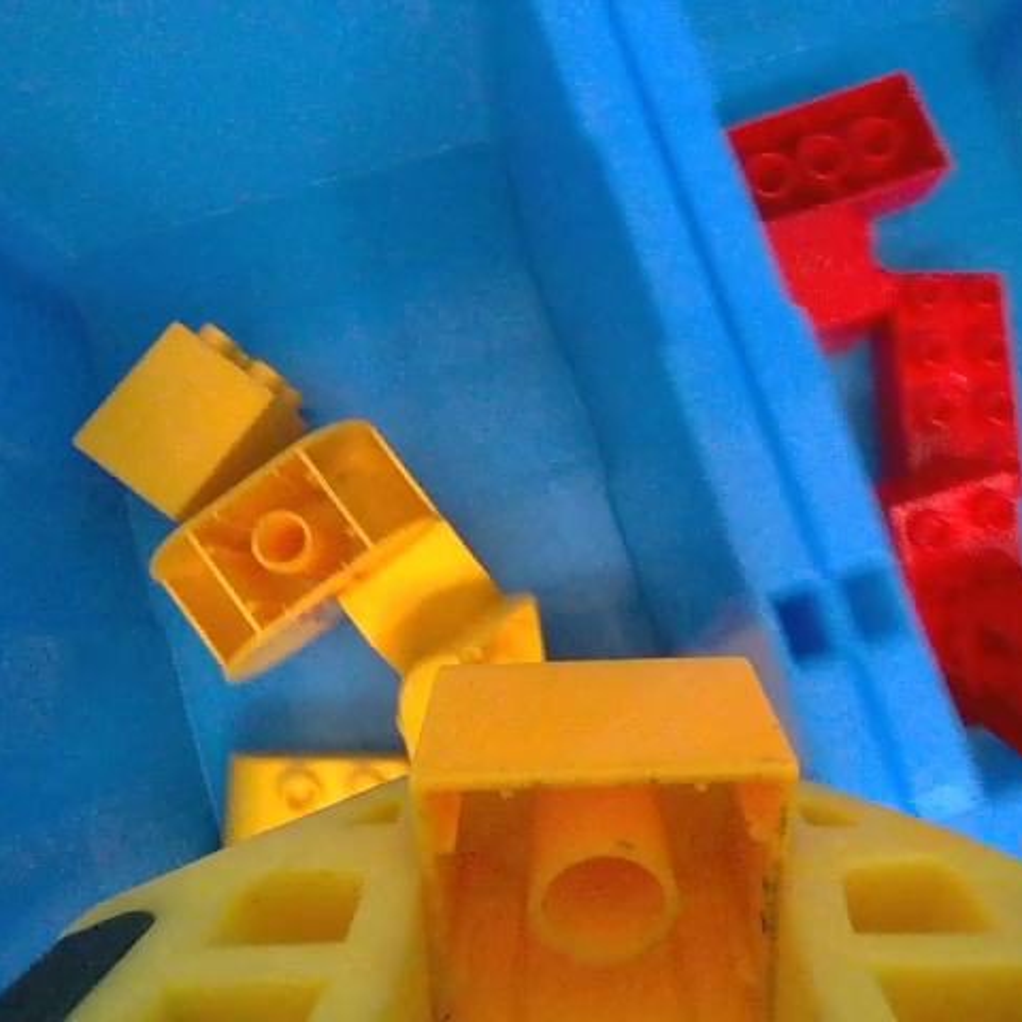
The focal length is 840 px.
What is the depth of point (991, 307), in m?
0.222
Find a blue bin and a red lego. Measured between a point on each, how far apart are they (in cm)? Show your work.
Blue bin: pixel (469, 213), depth ≈ 24.2 cm
Red lego: pixel (861, 147), depth ≈ 22.9 cm
Offset in the image plane ≈ 11.1 cm
Depth offset = 24.2 - 22.9 = 1.3 cm
Distance = √(offset in the image plane² + depth offset²) = √(11.1² + 1.3²) = 11.2 cm
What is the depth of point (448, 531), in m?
0.197
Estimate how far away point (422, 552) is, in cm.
19.6
